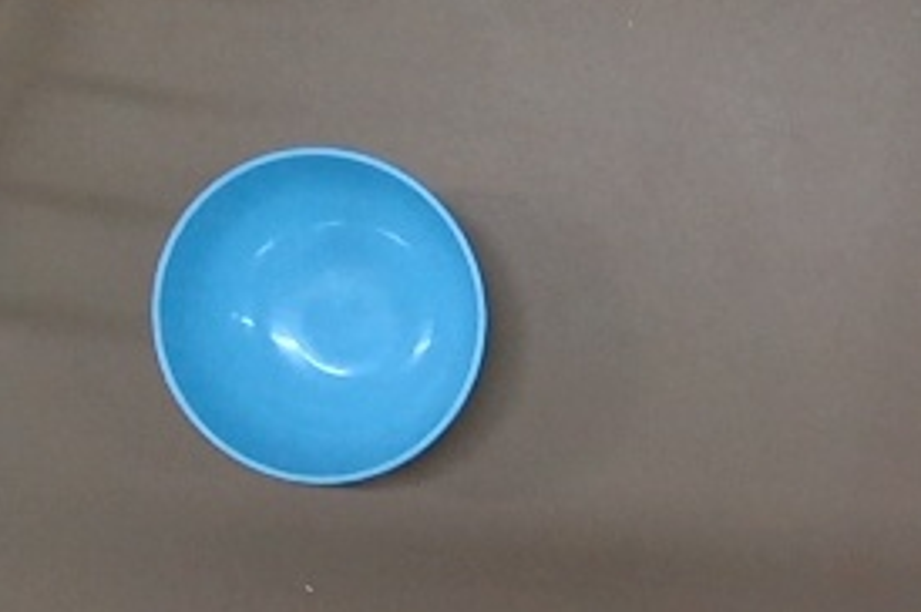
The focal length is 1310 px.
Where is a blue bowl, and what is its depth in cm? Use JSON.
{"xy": [317, 314], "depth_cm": 55.7}
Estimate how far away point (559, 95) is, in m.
0.565
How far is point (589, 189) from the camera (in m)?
0.569
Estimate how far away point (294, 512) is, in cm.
58.3
